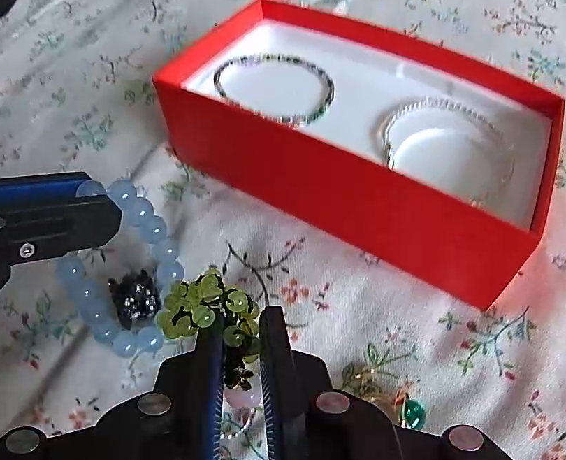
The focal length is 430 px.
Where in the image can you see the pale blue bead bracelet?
(130, 271)

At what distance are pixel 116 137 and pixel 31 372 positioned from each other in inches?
5.70

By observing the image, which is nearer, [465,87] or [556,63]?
[465,87]

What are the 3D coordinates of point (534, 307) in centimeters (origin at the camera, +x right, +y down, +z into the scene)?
(11.2, 3.5, 16.5)

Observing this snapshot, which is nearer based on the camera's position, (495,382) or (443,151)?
(495,382)

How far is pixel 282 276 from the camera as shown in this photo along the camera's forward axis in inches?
7.30

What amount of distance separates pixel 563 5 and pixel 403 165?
0.844 feet

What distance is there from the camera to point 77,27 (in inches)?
14.70

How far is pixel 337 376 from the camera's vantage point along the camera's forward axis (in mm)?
167

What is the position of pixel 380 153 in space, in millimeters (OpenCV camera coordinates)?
(42, -32, 181)

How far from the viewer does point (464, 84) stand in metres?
0.192

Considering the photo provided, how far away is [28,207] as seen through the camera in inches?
4.48

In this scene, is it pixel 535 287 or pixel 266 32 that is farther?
pixel 266 32

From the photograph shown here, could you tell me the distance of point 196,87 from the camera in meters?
0.201

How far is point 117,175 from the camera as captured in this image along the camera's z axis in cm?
22.6

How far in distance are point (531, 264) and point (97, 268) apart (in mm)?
209

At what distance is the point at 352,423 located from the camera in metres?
0.075

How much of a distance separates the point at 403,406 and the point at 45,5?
1.801ft
